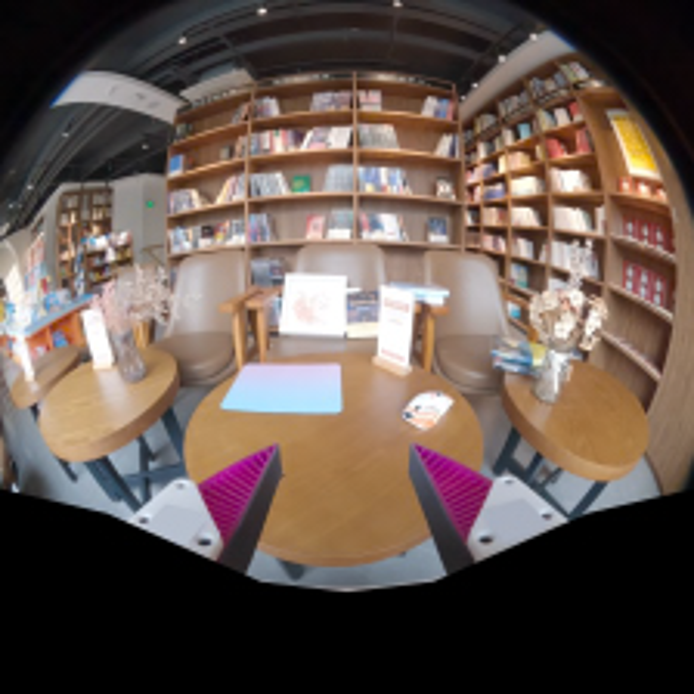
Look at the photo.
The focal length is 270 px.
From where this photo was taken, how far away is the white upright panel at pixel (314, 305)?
Around 1202 millimeters.

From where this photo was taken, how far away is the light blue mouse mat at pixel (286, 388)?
Around 604 millimeters.

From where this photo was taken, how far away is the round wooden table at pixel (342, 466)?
Around 404 millimeters.

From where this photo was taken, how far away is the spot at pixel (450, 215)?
Around 2079 millimeters.

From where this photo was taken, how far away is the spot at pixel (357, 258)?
Around 1248 millimeters.

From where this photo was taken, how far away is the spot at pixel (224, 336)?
Around 1188 millimeters.

